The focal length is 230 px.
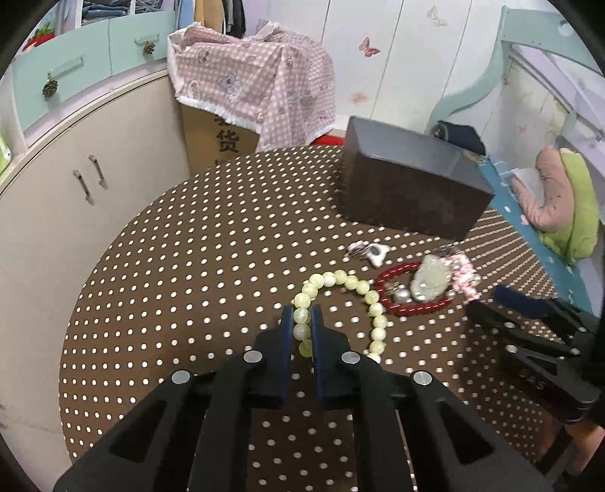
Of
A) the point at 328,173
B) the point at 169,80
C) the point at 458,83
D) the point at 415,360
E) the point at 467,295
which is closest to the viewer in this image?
the point at 415,360

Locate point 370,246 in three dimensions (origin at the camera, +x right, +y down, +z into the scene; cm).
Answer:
(5.5, -0.6, 18.5)

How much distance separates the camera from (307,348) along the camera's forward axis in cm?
13.1

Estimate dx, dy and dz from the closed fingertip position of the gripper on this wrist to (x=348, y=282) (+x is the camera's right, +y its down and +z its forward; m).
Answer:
(0.032, -0.015, 0.031)

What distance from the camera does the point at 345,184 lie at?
0.669 feet

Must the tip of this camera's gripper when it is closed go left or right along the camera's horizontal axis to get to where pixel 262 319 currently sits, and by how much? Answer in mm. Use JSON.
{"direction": "left", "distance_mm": 26}

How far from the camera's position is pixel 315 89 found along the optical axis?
86.4 cm

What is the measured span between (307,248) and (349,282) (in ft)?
0.144

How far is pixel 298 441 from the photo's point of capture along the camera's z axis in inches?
3.91

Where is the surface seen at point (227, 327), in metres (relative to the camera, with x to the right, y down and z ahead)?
(-0.048, 0.047, 0.138)

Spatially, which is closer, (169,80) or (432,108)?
(169,80)

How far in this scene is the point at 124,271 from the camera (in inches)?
5.89

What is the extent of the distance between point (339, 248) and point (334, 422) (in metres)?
0.129

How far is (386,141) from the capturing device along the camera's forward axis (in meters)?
0.179

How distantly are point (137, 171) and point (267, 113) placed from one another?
0.501 m

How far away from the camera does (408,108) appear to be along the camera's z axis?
3.883 feet

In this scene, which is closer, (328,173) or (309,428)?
(309,428)

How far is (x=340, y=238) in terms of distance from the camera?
0.639 ft

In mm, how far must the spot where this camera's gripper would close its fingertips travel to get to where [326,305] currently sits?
30

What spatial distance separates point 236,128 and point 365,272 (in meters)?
0.845

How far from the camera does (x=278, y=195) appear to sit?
0.729ft

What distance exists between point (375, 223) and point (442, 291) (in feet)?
0.282

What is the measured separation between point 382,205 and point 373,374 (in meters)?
0.155

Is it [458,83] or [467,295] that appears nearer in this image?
[467,295]

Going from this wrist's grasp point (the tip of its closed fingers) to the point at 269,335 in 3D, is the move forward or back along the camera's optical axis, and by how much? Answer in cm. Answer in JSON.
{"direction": "back", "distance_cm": 4.2}

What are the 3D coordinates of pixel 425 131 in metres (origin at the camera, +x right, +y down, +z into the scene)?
(0.820, -0.819, 1.267)

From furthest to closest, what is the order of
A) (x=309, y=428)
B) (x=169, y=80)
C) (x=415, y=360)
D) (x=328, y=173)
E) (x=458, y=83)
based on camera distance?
1. (x=458, y=83)
2. (x=169, y=80)
3. (x=328, y=173)
4. (x=415, y=360)
5. (x=309, y=428)
